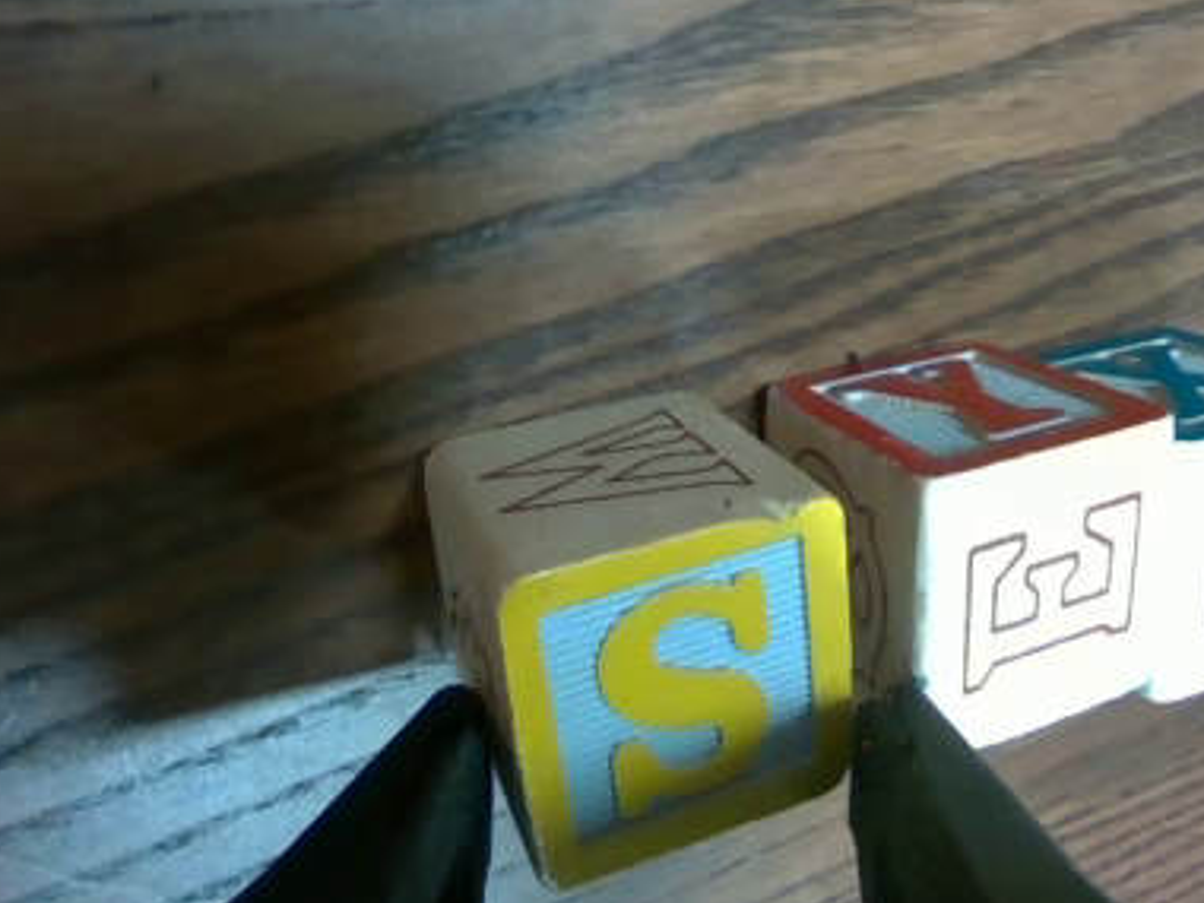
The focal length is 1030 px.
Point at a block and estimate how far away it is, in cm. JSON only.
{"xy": [635, 537], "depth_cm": 8.1}
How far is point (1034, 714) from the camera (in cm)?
10.1
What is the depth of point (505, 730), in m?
0.083
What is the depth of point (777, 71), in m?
0.104
